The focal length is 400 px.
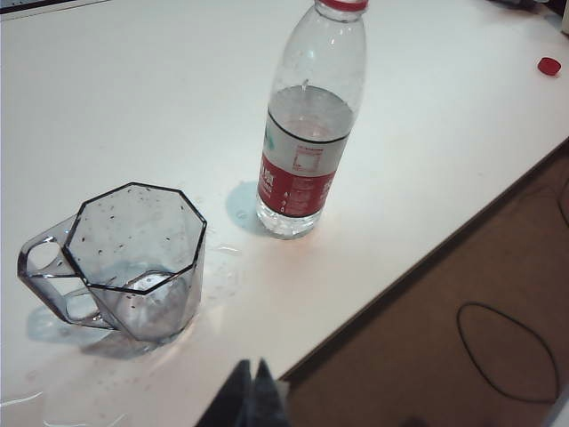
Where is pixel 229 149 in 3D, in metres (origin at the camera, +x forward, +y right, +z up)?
(0.443, -0.069, 0.071)

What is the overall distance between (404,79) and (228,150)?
0.300m

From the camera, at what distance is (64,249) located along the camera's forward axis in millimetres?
232

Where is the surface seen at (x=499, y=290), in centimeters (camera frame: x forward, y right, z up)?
(122.4, 62.5, -22.9)

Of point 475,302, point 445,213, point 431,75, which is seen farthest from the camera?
point 475,302

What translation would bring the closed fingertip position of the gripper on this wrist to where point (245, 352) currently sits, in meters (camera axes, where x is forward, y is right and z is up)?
(0.220, -0.027, -0.070)

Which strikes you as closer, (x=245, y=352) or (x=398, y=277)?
(x=245, y=352)

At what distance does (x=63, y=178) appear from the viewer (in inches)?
15.16

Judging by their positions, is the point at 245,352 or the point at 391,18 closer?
the point at 245,352

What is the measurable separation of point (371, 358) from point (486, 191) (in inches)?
27.40

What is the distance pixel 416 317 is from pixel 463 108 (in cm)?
72.1

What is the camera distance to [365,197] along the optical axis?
0.434 m

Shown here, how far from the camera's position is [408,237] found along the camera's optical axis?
1.343ft

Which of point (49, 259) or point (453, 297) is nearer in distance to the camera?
point (49, 259)

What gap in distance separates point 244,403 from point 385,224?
34.6 cm

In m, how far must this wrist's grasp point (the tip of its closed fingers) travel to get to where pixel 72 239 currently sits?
0.189

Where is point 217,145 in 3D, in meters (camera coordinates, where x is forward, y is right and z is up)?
(0.444, -0.082, 0.076)

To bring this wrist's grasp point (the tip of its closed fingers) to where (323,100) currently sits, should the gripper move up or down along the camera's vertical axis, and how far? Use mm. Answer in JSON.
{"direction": "up", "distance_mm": 114}

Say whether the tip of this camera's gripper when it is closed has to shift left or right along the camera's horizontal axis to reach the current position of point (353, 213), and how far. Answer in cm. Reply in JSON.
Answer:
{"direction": "right", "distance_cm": 7.3}

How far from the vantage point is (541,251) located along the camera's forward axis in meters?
1.340

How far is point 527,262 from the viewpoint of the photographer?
1303 millimetres

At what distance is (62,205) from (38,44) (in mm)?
264

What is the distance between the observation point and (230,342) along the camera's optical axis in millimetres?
318

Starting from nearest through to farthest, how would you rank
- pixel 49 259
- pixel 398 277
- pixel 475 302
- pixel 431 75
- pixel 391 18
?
pixel 49 259
pixel 398 277
pixel 431 75
pixel 391 18
pixel 475 302

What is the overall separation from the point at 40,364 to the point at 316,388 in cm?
79.4

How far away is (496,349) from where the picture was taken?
1.110m

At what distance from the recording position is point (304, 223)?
37.4 centimetres
